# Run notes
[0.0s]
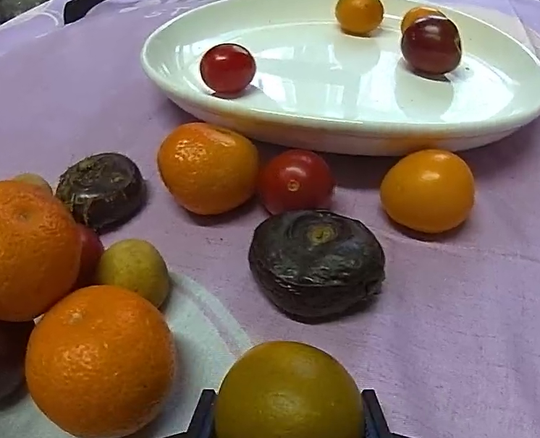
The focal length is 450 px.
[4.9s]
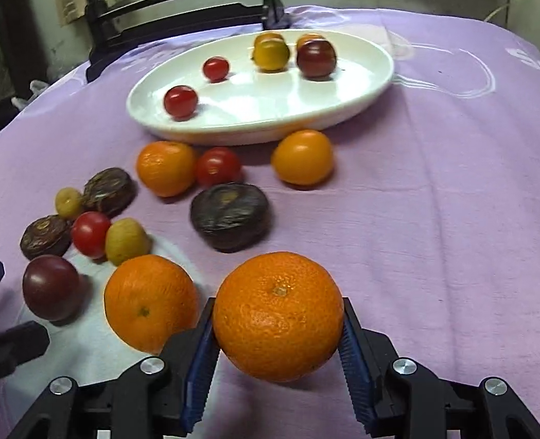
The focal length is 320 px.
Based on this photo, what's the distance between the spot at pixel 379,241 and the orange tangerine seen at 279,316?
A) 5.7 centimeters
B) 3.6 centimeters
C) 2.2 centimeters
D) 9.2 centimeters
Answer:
D) 9.2 centimeters
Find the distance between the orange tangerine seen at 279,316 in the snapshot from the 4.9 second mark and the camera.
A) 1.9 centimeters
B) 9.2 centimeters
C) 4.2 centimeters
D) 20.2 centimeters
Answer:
B) 9.2 centimeters
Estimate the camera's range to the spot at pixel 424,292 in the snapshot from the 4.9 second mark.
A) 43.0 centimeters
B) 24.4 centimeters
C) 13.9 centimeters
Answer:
C) 13.9 centimeters
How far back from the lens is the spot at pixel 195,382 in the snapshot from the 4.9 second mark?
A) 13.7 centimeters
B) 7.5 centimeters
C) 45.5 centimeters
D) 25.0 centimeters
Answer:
B) 7.5 centimeters
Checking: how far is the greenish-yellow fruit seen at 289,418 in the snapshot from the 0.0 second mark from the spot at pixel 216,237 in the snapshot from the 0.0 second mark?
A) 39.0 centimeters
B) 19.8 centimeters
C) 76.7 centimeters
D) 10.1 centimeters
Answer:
D) 10.1 centimeters
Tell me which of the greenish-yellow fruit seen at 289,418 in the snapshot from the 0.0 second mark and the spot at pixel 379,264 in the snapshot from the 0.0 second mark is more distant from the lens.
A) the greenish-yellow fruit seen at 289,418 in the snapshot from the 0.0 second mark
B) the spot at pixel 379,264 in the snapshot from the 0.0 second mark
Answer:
B) the spot at pixel 379,264 in the snapshot from the 0.0 second mark
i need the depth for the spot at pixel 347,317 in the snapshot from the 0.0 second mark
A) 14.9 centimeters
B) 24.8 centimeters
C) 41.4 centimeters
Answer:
A) 14.9 centimeters
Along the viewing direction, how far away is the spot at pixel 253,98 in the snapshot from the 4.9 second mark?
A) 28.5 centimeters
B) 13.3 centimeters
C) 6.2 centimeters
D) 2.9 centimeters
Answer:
A) 28.5 centimeters
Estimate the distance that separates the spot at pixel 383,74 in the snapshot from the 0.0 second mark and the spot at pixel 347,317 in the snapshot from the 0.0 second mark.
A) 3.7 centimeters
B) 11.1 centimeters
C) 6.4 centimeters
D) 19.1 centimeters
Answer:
D) 19.1 centimeters
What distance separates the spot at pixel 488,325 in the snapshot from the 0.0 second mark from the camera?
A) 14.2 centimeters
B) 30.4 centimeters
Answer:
A) 14.2 centimeters
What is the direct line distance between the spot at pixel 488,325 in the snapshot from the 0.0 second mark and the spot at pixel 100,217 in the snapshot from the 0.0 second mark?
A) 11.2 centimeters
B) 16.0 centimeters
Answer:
B) 16.0 centimeters
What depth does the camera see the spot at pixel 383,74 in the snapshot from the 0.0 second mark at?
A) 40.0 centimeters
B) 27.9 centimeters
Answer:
B) 27.9 centimeters
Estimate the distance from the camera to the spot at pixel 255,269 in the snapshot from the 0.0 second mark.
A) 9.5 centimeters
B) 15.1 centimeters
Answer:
B) 15.1 centimeters
